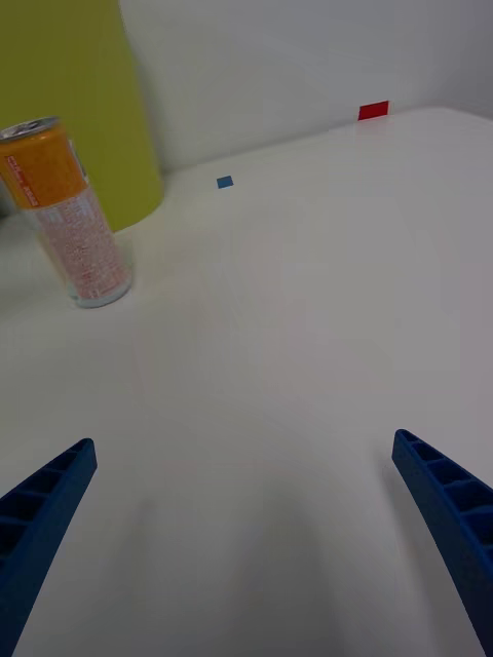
Estimate the distance between the camera and the spot at pixel (462,232). (in cm) Leave out the unit. -> 30.8
Tell me the distance between the camera and the spot at pixel (46,639). (in cm) Leave out the unit. -> 15.3
What's the z-distance of the spot at pixel (77,416) from the camera, in cm? Leave out the unit. -> 23.9
how far the spot at pixel (384,308) from the spot at pixel (462,232)
(in cm) Leave out the unit. -> 11.1
Depth-wise, the spot at pixel (46,609) or the spot at pixel (384,308): which comes first? -> spot at pixel (46,609)
Tell me the distance from the viewpoint to the spot at pixel (157,296). (in cm) Leave out the unit. -> 32.3
how far between the spot at pixel (46,609) and the spot at pixel (77,416)
(in cm) Leave out the unit. -> 10.2
